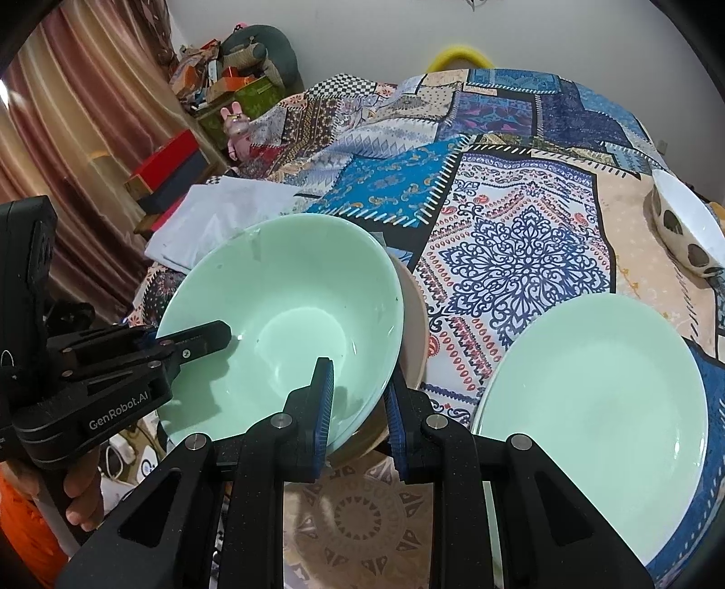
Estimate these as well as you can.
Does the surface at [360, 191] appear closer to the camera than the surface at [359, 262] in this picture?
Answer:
No.
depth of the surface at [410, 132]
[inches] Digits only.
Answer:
17.0
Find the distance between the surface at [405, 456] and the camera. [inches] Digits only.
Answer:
2.6
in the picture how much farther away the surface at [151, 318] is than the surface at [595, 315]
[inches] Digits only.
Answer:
13.9
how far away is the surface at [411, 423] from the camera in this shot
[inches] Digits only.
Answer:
3.0
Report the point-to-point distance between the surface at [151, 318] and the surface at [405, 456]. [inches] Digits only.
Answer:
23.5
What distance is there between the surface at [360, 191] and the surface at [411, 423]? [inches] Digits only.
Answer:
10.0
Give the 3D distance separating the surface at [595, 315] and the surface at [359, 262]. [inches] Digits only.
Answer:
5.7
